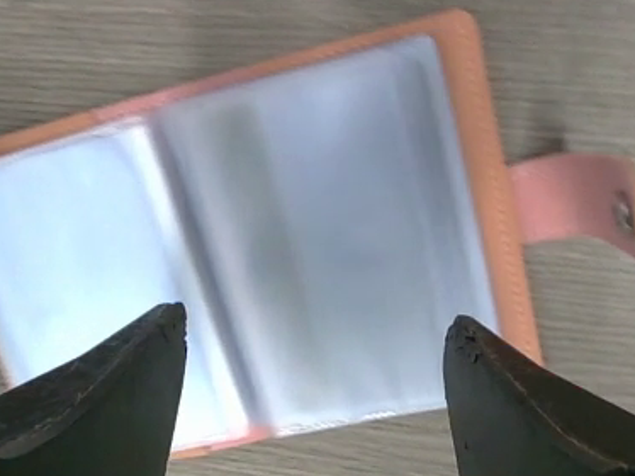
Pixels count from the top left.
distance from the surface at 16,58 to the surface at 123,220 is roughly 5.3 cm
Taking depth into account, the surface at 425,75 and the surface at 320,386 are 8.9 cm apart.
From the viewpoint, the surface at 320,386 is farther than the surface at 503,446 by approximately 8.6 cm.
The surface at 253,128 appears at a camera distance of 17.4 cm.
